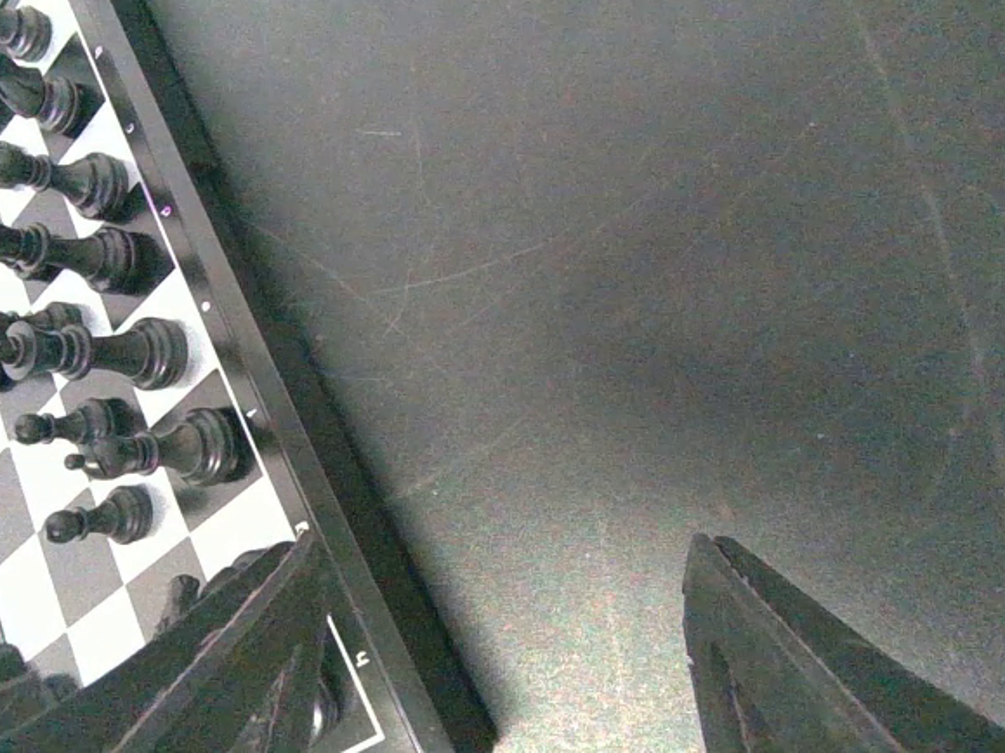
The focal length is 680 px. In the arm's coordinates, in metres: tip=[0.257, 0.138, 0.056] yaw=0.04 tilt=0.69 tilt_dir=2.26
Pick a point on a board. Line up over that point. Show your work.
Board: pixel (80, 604)
Spot straight below the gripper: (611, 516)
Gap right in the picture ≈ -0.155 m
Gap up in the picture ≈ -0.036 m
Picture right, in the arm's axes = (cos(yaw), sin(yaw)) = (cos(0.04), sin(0.04)) = (0.999, 0.040)
Picture up, in the arm's axes = (-sin(yaw), cos(yaw)) = (-0.040, 0.999)
Move = gap right × picture right + gap up × picture up = -0.155 × (0.999, 0.040) + (-0.036) × (-0.040, 0.999) = (-0.153, -0.042) m
Goal = tip + move = (0.257, 0.138) + (-0.153, -0.042) = (0.104, 0.096) m
Distance to move = √((-0.153)² + (-0.042)²) = 0.159 m
Lined up to begin with (within 0.02 m)? 0.159 ≥ 0.02, so no
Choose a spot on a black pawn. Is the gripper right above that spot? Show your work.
Black pawn: pixel (122, 517)
Spot straight below the gripper: (611, 516)
Gap right in the picture ≈ -0.126 m
Gap up in the picture ≈ -0.007 m
Picture right, in the arm's axes = (cos(yaw), sin(yaw)) = (cos(0.04), sin(0.04)) = (0.999, 0.040)
Picture up, in the arm's axes = (-sin(yaw), cos(yaw)) = (-0.040, 0.999)
Move = gap right × picture right + gap up × picture up = -0.126 × (0.999, 0.040) + (-0.007) × (-0.040, 0.999) = (-0.126, -0.012) m
Goal = tip + move = (0.257, 0.138) + (-0.126, -0.012) = (0.131, 0.126) m
Distance to move = √((-0.126)² + (-0.012)²) = 0.127 m
Lined up (within 0.02 m)? 0.127 ≥ 0.02, so no
